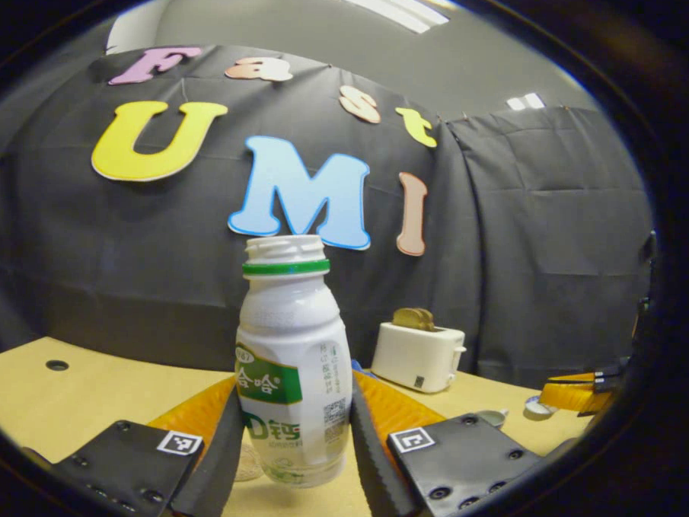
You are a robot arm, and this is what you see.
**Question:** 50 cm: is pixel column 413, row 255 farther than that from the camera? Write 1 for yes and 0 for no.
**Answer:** 1

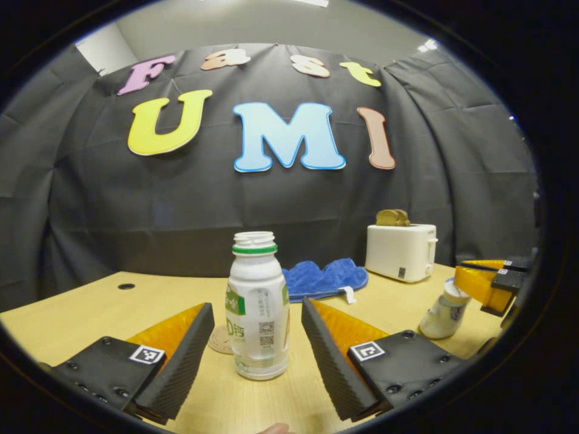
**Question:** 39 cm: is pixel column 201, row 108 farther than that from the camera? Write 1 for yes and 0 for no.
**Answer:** 1

